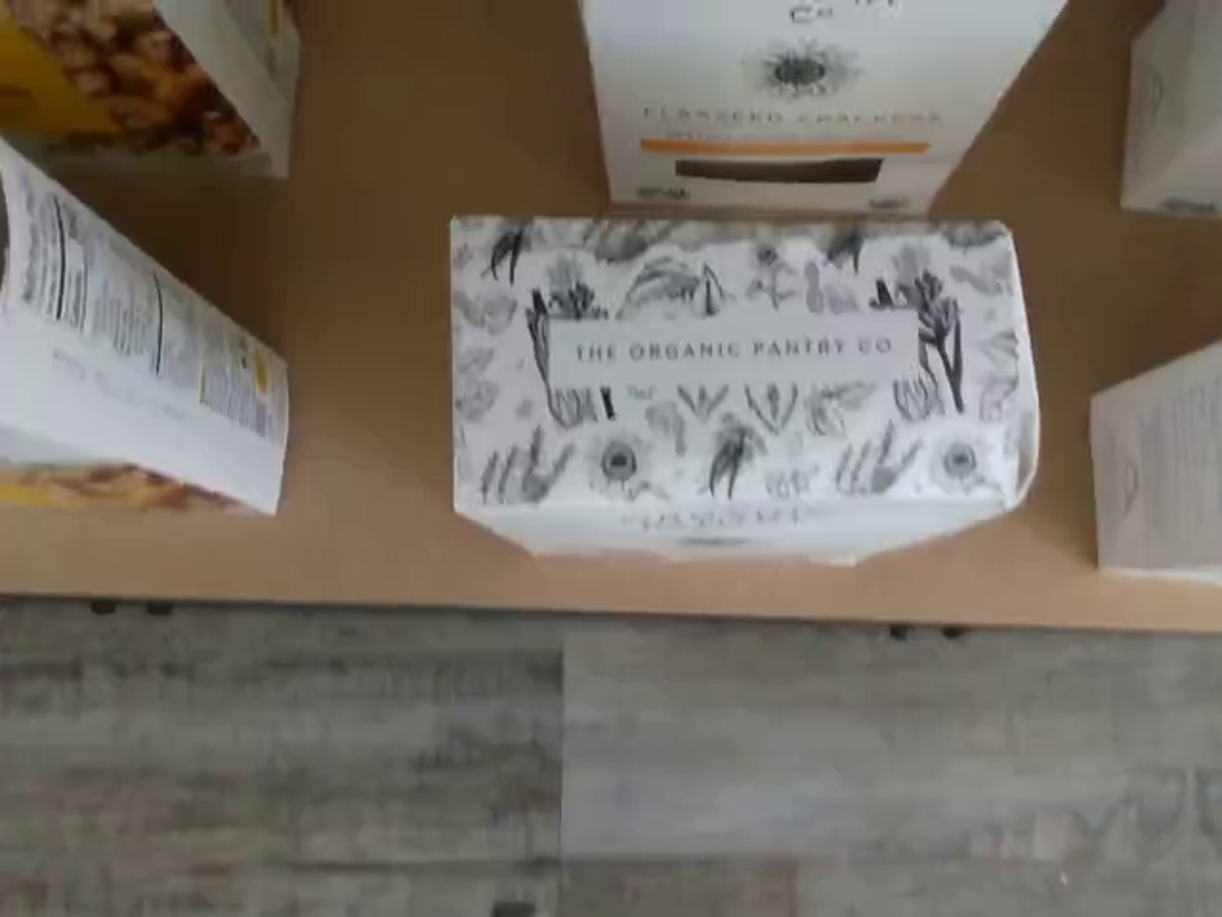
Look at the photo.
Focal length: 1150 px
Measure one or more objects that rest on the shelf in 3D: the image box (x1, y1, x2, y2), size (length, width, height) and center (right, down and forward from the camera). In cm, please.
- white box: [451, 218, 1039, 562], [12.1, 6.5, 19.2], [2.8, -0.6, 32.9] cm

